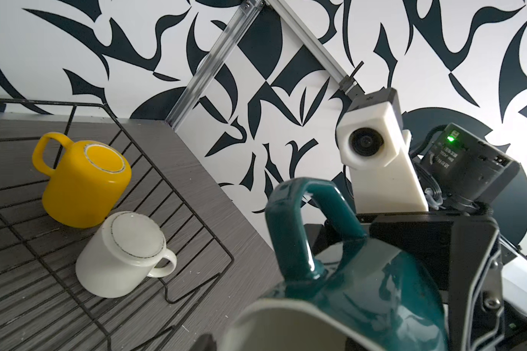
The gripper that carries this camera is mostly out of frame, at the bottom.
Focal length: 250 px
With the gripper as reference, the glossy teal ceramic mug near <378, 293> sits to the right.
